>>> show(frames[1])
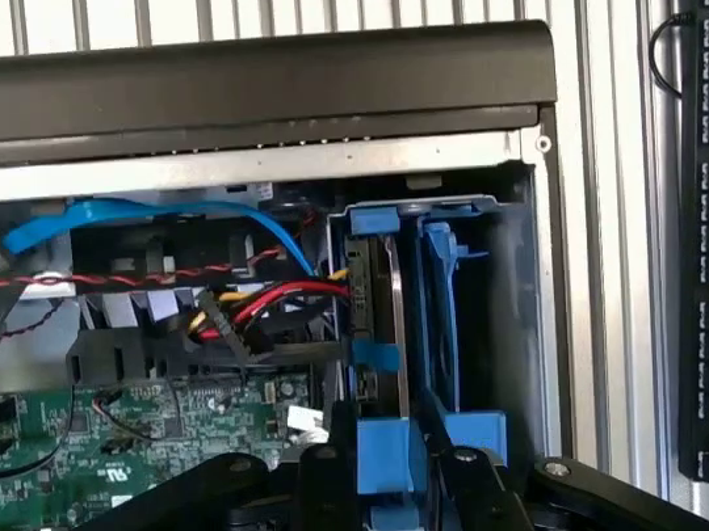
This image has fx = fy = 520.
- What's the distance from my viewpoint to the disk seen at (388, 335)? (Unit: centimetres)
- 18.6 cm
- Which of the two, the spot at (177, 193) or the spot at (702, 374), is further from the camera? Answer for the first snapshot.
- The spot at (702, 374)
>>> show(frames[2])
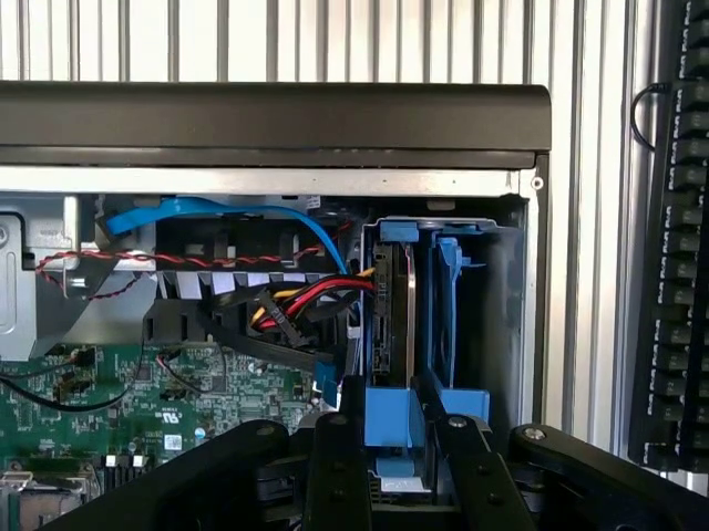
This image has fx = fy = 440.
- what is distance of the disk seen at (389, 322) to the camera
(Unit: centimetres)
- 19.9 cm
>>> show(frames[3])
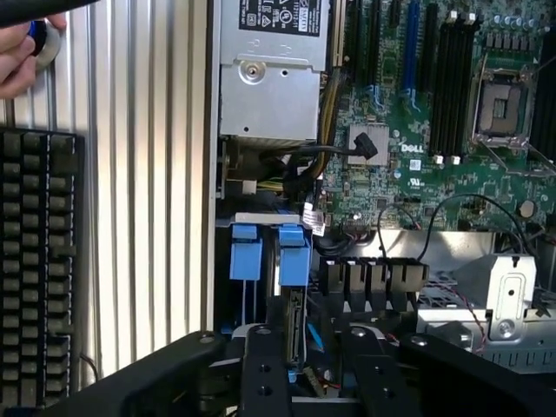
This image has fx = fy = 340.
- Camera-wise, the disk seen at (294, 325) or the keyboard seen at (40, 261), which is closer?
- The disk
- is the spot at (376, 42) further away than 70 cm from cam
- No
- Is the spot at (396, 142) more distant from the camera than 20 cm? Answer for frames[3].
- Yes
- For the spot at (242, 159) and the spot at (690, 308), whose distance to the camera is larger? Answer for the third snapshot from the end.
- The spot at (690, 308)
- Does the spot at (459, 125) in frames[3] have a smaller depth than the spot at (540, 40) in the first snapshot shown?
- No
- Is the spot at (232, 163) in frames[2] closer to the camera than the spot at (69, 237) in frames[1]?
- Yes
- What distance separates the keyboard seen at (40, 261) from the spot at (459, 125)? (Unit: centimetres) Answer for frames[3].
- 47.3 cm
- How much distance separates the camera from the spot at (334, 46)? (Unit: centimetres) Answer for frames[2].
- 34.6 cm
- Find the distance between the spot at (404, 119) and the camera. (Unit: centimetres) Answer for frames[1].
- 16.5 cm
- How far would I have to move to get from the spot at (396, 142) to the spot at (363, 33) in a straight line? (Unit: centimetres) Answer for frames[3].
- 12.1 cm
